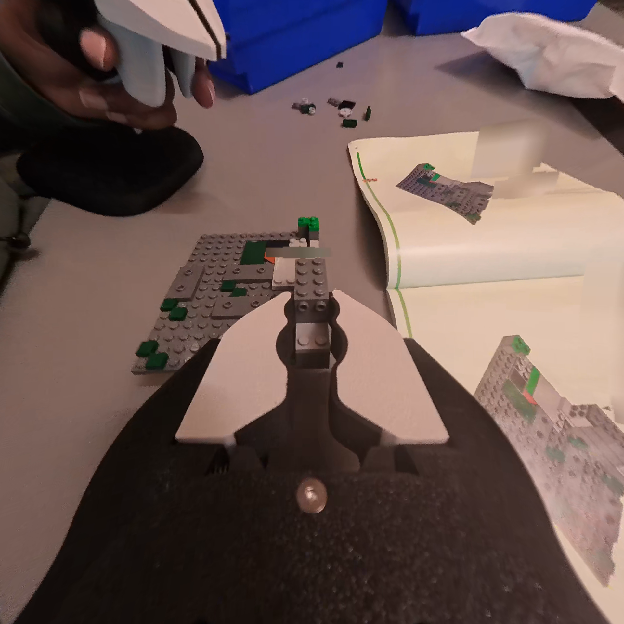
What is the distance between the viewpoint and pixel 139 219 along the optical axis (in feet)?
0.784

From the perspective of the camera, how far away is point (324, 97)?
0.332 m

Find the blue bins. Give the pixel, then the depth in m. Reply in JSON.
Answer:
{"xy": [297, 44], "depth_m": 0.338}

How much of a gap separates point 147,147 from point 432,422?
33.5 cm

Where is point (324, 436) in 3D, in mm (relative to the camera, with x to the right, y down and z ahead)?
(7, 70, 147)

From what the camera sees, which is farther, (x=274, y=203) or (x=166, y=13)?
(x=274, y=203)

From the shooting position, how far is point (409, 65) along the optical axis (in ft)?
1.195

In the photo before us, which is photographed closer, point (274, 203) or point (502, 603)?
point (502, 603)

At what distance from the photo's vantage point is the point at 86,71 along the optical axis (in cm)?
15.5

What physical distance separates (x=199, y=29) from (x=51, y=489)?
0.248m

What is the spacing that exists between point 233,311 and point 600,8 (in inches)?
30.27

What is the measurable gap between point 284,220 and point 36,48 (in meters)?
0.186

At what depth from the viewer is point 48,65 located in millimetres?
175

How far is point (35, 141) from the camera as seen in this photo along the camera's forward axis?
0.269 metres

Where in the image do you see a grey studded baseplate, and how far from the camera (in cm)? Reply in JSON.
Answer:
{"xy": [202, 314], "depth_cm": 16.0}

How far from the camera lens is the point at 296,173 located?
0.261 m

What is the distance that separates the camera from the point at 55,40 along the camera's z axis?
0.143 m

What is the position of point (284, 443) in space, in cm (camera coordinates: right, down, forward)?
(-1.6, 7.4, 14.7)

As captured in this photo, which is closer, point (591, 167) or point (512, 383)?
point (512, 383)
